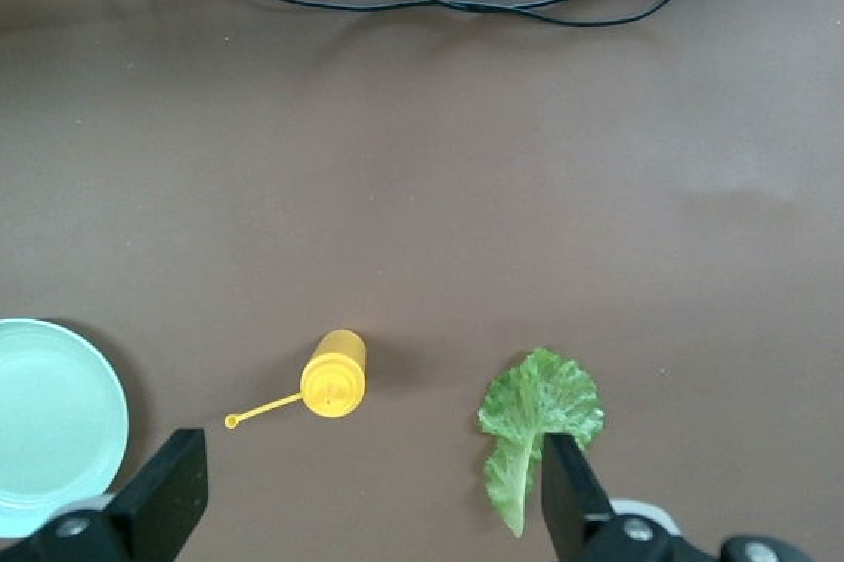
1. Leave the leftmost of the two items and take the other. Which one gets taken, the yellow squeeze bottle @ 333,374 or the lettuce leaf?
the lettuce leaf
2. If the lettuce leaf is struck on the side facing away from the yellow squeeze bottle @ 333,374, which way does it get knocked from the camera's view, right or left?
left
